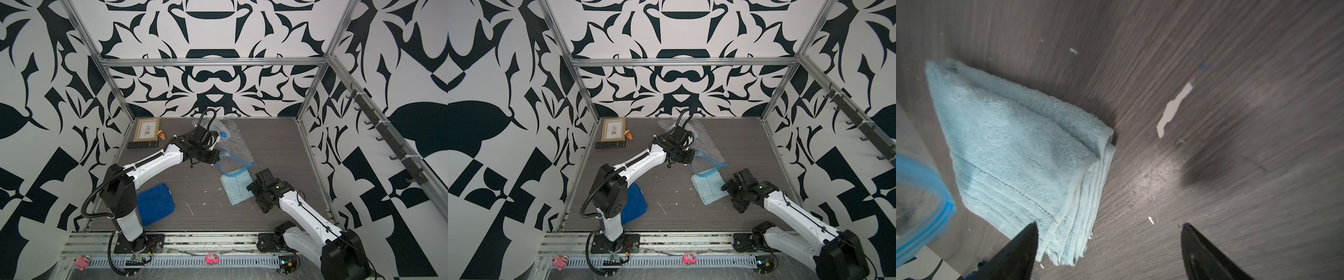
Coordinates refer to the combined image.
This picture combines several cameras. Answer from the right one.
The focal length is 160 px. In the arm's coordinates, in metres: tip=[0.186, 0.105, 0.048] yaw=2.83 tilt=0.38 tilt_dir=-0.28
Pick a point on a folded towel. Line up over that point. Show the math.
Folded towel: at (1022, 150)
Going straight down, the gripper lands at: (1131, 185)
Error right in the image ≈ -0.085 m
Error up in the image ≈ 0.024 m
Image right, in the arm's axes = (cos(yaw), sin(yaw)) = (cos(2.83), sin(2.83)) = (-0.952, 0.307)
Image up, in the arm's axes = (-sin(yaw), cos(yaw)) = (-0.307, -0.952)
Move = error right × image right + error up × image up = -0.085 × (-0.952, 0.307) + 0.024 × (-0.307, -0.952) = (0.074, -0.049) m
Target = tip + move = (0.186, 0.105) + (0.074, -0.049) = (0.260, 0.056) m
Distance to move = √(0.074² + (-0.049)²) = 0.089 m
Already lined up (within 0.02 m)? 0.089 ≥ 0.02, so no
